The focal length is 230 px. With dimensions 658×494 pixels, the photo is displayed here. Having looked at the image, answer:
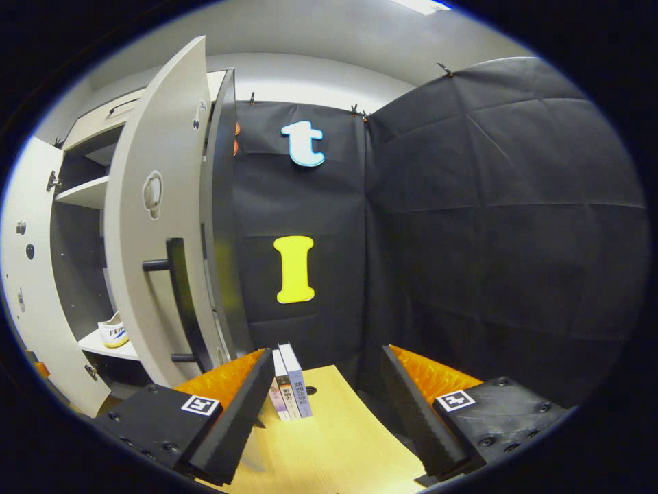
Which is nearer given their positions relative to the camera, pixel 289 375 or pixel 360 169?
pixel 289 375

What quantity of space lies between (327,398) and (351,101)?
5.495ft

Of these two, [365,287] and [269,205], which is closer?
[269,205]

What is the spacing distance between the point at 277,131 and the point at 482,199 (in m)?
0.879

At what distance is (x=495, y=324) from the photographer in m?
0.444

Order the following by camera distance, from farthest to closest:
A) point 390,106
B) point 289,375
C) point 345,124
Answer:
point 345,124 → point 390,106 → point 289,375

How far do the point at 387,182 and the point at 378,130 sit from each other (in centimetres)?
34.4

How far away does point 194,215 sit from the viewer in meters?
0.299

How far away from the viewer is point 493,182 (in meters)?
0.467

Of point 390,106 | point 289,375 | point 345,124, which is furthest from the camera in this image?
point 345,124

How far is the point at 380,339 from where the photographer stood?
0.901 metres

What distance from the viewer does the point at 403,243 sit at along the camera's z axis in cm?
81.4

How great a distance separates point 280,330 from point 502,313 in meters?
0.818

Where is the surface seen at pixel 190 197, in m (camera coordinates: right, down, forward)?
(-0.210, -0.087, 0.279)

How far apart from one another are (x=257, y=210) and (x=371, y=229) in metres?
0.510

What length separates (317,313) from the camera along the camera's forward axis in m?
0.924

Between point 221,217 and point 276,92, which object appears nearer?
point 221,217

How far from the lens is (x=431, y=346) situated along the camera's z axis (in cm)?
65.0

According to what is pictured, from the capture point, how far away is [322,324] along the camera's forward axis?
3.070ft

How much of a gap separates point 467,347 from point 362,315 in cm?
58.1

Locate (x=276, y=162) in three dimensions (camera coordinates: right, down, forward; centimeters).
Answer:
(-22.0, -40.6, 85.1)

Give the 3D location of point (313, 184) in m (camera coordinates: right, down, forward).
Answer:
(-0.067, -0.314, 0.930)

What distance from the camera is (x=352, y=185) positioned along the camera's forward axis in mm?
1013
